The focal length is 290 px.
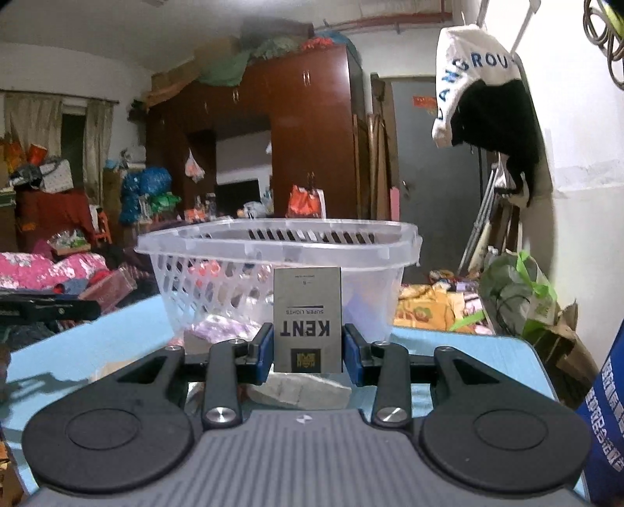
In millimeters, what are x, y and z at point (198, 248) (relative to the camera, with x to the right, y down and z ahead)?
(-94, -10, 236)

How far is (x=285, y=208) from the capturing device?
262.1cm

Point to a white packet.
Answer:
[300,390]

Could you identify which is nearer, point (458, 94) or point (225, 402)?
point (225, 402)

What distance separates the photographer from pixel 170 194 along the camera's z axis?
3.001m

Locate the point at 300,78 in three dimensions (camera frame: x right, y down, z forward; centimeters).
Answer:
(-7.9, -167.3, 229.8)

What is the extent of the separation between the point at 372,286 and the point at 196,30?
392.5cm

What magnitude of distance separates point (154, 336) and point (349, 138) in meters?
2.300

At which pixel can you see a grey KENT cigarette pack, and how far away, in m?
[308,324], 0.125 m

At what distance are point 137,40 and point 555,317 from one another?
4.555m

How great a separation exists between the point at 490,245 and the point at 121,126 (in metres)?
4.371

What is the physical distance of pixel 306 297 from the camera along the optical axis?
0.418 ft

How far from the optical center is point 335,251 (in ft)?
0.625

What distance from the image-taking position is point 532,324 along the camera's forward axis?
1.936ft

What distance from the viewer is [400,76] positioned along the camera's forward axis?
2405 mm

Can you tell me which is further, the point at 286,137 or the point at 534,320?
the point at 286,137

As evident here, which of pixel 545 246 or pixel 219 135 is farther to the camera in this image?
pixel 219 135

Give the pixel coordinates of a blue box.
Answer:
(608,410)

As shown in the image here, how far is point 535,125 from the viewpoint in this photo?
2.729 ft

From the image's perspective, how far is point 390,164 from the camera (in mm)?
2586
